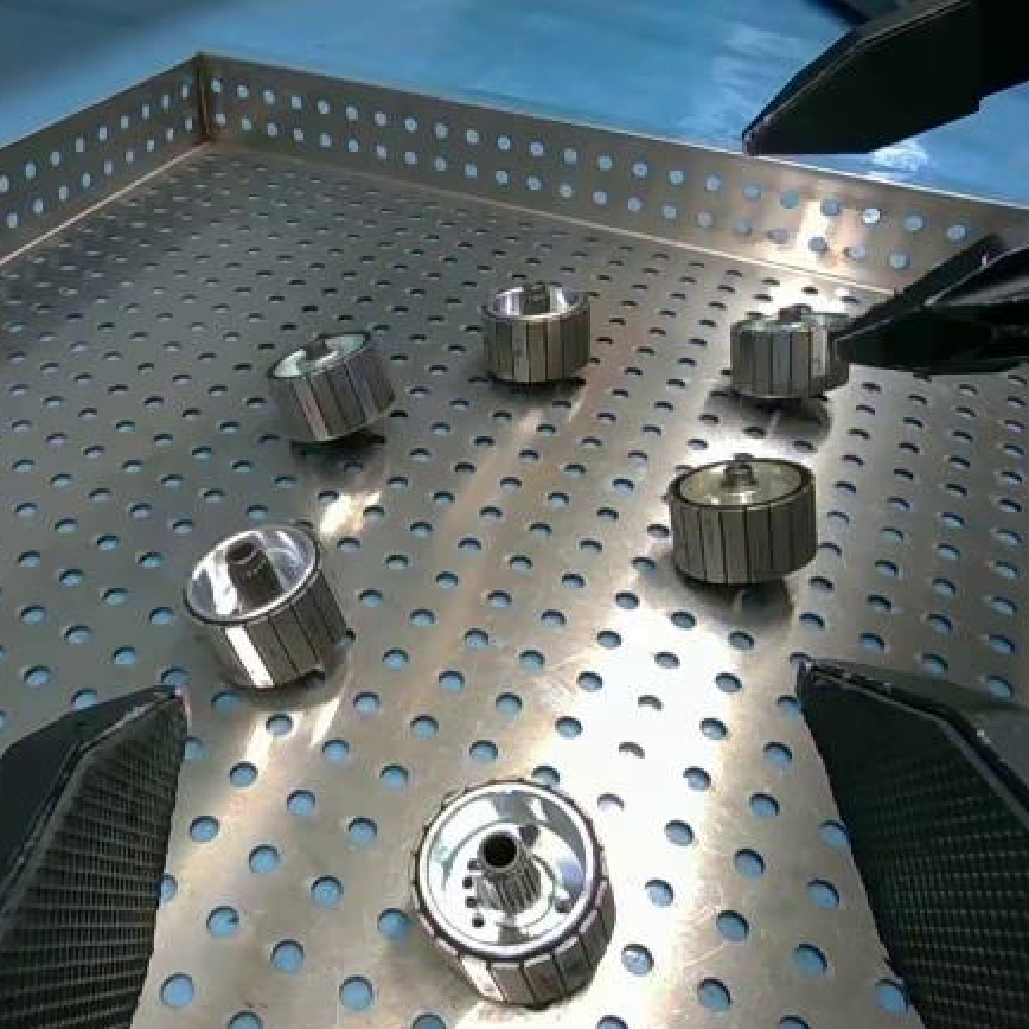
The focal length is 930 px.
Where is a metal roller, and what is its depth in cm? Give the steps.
Position in the image: (745, 510)
Endpoints: (673, 524), (815, 518)
Size in pixels = √((815 - 673)² + (524 - 518)²) = 142 px
True size ≈ 3.6 cm
Depth = focal length × true size / size in pixels = 930 × 3.6 / 142 = 23.6 cm
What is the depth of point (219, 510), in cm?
27.9
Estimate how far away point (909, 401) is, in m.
0.32
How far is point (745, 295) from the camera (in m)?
0.36
